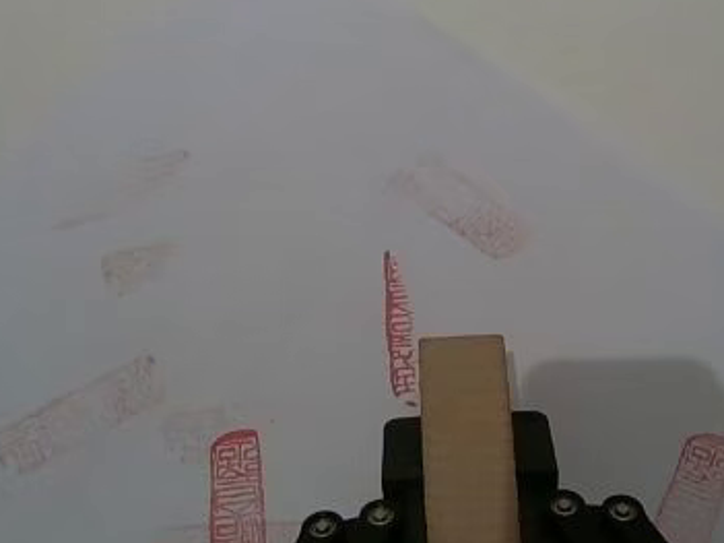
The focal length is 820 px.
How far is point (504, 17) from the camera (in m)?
0.210
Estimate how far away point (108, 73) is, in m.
0.213
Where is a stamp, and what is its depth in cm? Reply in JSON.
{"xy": [83, 413], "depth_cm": 19.1}
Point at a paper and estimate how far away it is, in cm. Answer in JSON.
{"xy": [60, 461], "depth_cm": 18.8}
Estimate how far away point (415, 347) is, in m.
0.190
